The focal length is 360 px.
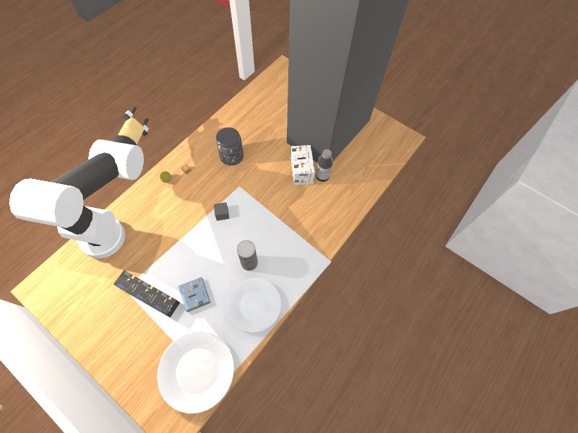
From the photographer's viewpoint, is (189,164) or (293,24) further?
(189,164)

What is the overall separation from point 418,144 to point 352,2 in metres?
0.73

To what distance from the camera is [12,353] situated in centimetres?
85.8

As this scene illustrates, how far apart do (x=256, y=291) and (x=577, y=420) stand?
157.8 centimetres

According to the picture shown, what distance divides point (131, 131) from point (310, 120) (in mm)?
575

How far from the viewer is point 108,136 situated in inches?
86.19

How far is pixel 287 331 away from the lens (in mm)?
1712

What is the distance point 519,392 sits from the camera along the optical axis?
5.310 feet

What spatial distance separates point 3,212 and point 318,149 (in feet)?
5.90

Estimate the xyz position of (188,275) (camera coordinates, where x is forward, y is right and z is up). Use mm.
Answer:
(1134, -314, -185)

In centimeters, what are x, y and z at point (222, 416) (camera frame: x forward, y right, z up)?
(155.3, -28.4, -86.2)

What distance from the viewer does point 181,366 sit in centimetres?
101.6

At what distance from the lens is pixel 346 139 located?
130.5cm

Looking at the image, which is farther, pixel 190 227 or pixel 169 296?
pixel 190 227

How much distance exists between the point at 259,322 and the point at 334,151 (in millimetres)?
625

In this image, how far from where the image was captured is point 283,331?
5.617 feet

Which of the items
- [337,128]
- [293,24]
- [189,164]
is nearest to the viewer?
[293,24]

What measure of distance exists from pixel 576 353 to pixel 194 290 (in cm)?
179.1

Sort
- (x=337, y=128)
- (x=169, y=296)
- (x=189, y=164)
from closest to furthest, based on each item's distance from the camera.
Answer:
(x=169, y=296) < (x=337, y=128) < (x=189, y=164)

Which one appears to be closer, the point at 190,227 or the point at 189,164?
the point at 190,227

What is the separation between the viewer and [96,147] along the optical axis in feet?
3.47

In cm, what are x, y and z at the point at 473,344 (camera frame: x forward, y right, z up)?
(170.4, 87.0, -60.4)

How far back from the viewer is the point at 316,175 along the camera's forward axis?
129.2 centimetres
